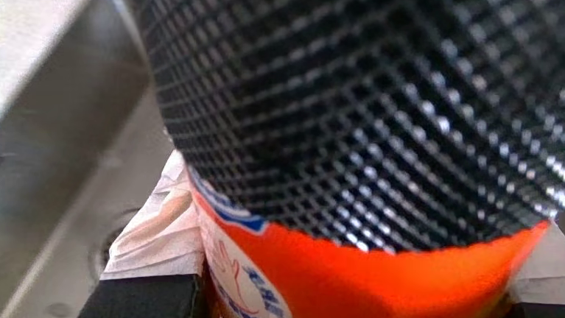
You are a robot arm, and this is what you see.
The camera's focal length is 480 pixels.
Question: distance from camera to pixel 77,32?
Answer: 52.9 cm

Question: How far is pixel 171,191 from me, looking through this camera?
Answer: 10.6 cm

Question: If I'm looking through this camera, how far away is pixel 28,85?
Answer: 49.8 cm

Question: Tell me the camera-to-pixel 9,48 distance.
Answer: 50.4 cm

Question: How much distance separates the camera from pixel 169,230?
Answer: 9.6 cm

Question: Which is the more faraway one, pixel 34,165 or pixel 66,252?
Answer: pixel 66,252

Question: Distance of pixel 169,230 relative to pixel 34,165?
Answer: 52.0 cm

